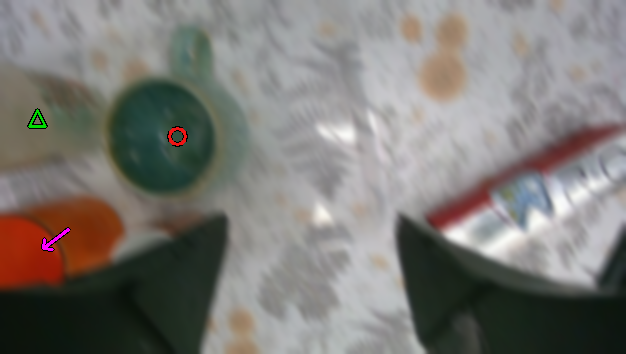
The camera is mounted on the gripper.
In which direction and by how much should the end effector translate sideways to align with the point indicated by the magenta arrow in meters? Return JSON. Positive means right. {"right_m": -0.219}
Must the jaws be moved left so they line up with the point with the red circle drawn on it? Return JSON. {"estimate": true}
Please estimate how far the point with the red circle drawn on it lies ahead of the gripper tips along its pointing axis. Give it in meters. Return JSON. {"estimate_m": 0.151}
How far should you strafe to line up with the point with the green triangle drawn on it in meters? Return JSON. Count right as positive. {"right_m": -0.199}
